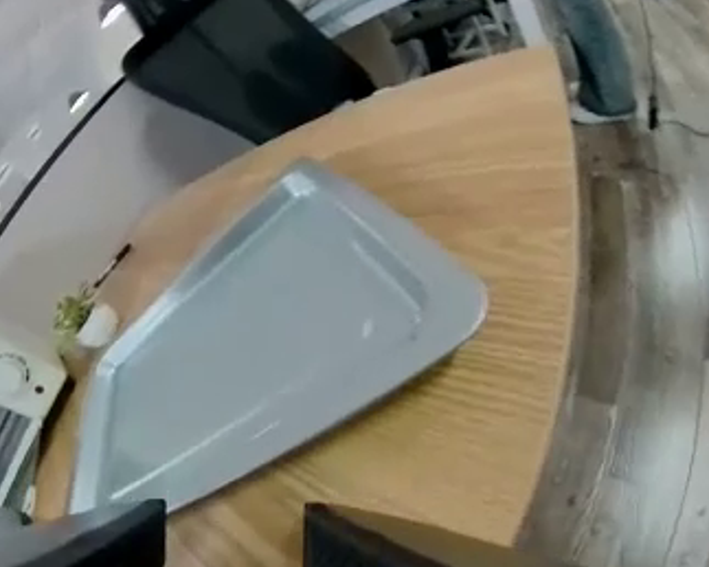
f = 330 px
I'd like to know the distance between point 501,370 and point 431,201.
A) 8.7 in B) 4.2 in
B) 4.2 in
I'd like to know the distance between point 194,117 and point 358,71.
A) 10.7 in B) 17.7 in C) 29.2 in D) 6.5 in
B) 17.7 in
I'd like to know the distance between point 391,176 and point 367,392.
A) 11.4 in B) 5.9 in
B) 5.9 in
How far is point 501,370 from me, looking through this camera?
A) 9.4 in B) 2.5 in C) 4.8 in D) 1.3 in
C) 4.8 in
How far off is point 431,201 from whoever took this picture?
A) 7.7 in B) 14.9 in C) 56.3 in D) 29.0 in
A) 7.7 in
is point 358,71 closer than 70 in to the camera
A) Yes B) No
A) Yes
